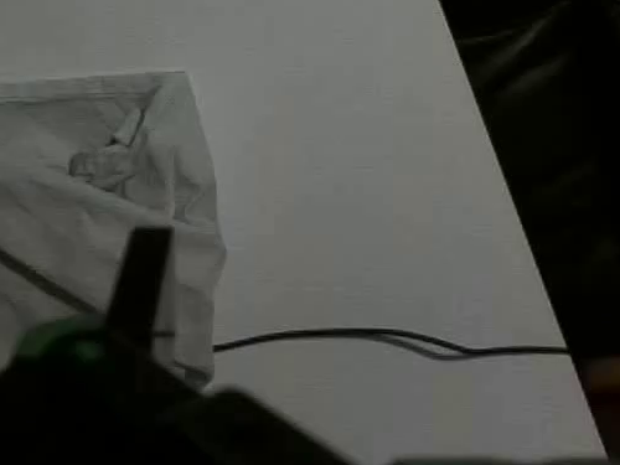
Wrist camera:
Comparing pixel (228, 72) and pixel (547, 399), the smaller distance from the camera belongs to pixel (228, 72).
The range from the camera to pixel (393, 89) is 53 centimeters.
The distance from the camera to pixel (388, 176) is 55 centimeters.
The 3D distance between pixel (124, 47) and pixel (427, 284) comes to 24 centimeters.
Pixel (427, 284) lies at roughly 58 centimeters from the camera.
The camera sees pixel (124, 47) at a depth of 51 centimeters.
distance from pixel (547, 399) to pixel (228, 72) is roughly 30 centimeters
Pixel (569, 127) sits 83 centimeters from the camera.
